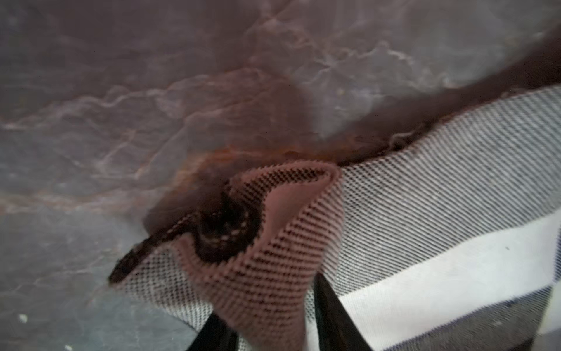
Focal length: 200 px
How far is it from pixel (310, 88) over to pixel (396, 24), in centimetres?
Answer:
4.0
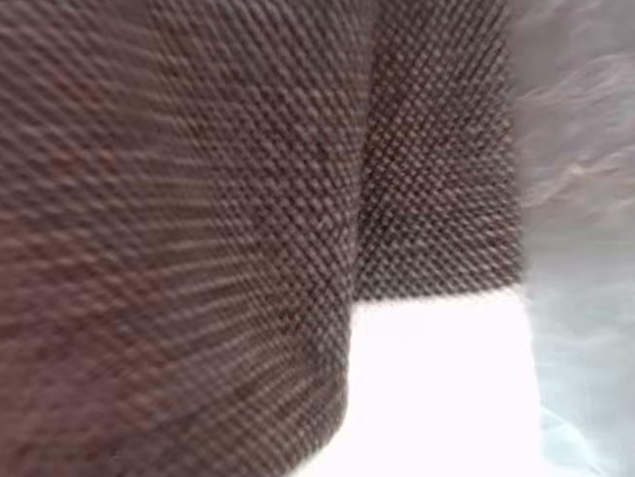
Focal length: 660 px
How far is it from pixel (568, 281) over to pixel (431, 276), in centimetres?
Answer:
3.2
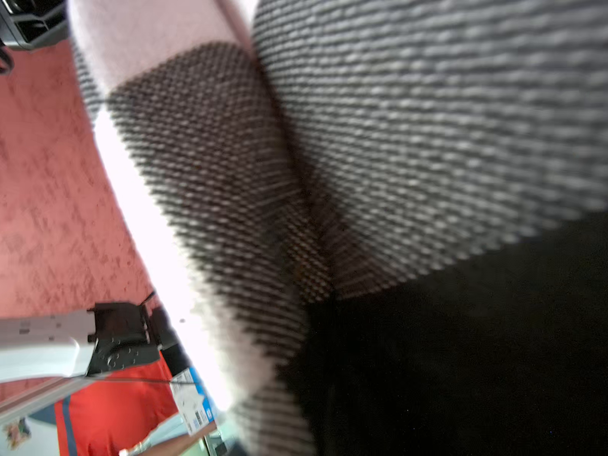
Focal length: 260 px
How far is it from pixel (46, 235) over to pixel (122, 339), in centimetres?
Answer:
40.9
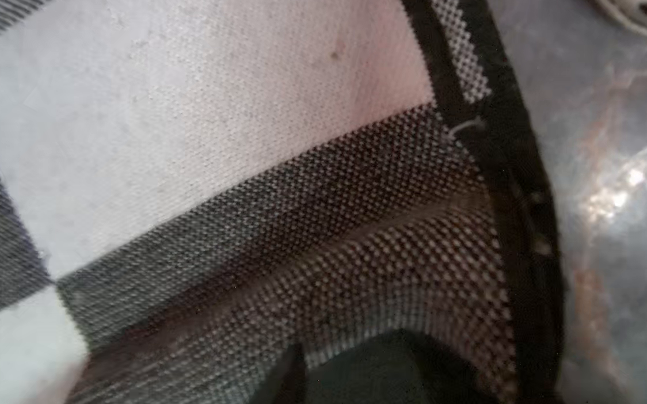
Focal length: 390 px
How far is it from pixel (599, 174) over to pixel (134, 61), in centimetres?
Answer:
13.9
